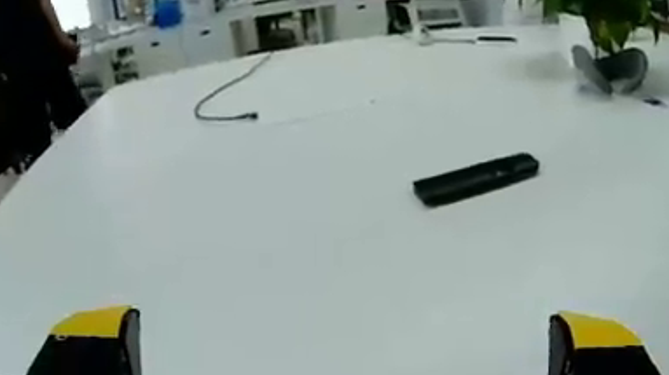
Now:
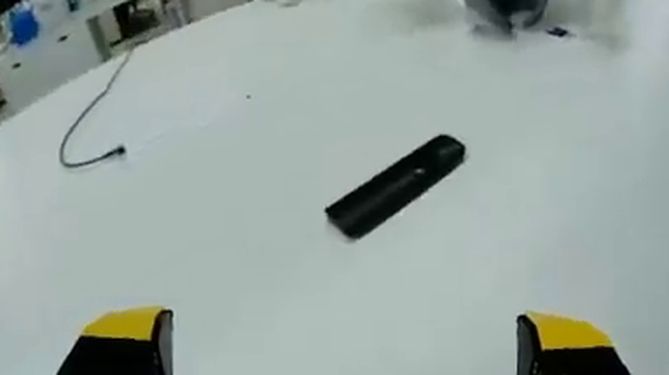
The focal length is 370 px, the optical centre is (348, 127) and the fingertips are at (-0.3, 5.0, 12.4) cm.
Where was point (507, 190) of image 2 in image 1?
[567, 205]
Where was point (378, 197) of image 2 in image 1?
[458, 185]
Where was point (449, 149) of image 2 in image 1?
[526, 164]
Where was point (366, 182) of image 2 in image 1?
[451, 171]
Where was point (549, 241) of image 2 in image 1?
[592, 250]
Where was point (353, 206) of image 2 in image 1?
[435, 186]
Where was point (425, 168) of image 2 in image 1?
[503, 172]
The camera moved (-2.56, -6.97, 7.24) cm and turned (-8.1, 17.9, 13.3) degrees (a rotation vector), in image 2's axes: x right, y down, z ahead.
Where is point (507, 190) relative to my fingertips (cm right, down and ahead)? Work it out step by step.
Match in image 1: (567, 205)
Lens distortion: large, but it has little effect on this depth
Corrected for the turn = (567, 205) rotated by (8.1, -17.9, -13.3) degrees = (435, 113)
Disparity in y = 113 - 190 = -77 px
Pixels from centre = 113 - 127 = -14 px
Depth = (focal length * move down - pixels from centre * move ahead) / disparity = (370 * (-6.97) - (-14) * 7.24) / (-77) = (-2578.9 - (-101.36)) / (-77) = -2477.54 / (-77) = 32.2 cm
Right of the camera ≈ 14.9 cm
Down from the camera ≈ 5.9 cm
From the fingertips = (right, down, depth) - fingertips = (14.9, 5.9, 32.2) - (-0.3, 5.0, 12.4) = (15.2, 0.9, 19.8) cm
Would closing now pinch that exact spot? no
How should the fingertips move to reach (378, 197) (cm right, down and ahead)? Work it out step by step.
Match in image 1: (458, 185)
Lens distortion: small
Corrected for the turn = (458, 185) rotated by (8.1, -17.9, -13.3) degrees = (344, 119)
Disparity in y = 119 - 197 = -78 px
Pixels from centre = 119 - 127 = -8 px
Depth = (focal length * move down - pixels from centre * move ahead) / disparity = (370 * (-6.97) - (-8) * 7.24) / (-78) = (-2578.9 - (-57.92)) / (-78) = -2520.98 / (-78) = 32.3 cm
Right of the camera = (x - centre x) * depth / focal length = (378 - 348) * 32.3 / 370 = 2.6 cm
Down from the camera = (y - centre y) * depth / focal length = (197 - 127) * 32.3 / 370 = 6.1 cm
From the fingertips = (right, down, depth) - fingertips = (2.6, 6.1, 32.3) - (-0.3, 5.0, 12.4) = (2.9, 1.1, 19.9) cm
Would closing now pinch that exact spot? no
